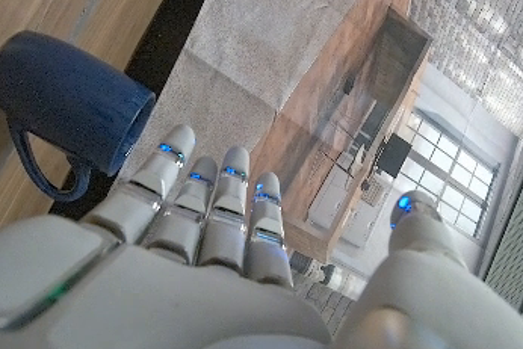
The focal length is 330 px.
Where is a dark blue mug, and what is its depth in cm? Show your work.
Position in the image: (70, 100)
Edges: (24, 166), (91, 57)
Size in the image = √((91 - 24)² + (166 - 57)²) = 128 px
Real size ≈ 10.5 cm
Depth = focal length × real size / size in the image = 330 × 10.5 / 128 = 27.1 cm
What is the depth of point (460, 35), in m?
0.748
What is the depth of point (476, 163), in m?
0.783
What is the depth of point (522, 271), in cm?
139.3
